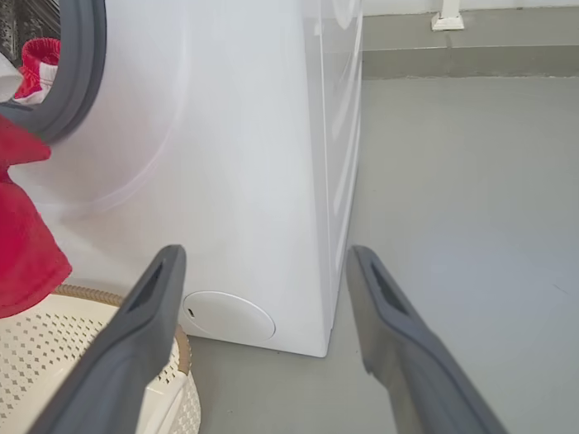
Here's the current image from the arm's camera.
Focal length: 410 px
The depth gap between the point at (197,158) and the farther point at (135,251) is 10cm.
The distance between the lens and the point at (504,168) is 67cm.
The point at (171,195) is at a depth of 31cm.
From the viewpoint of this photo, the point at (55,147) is 33cm away.
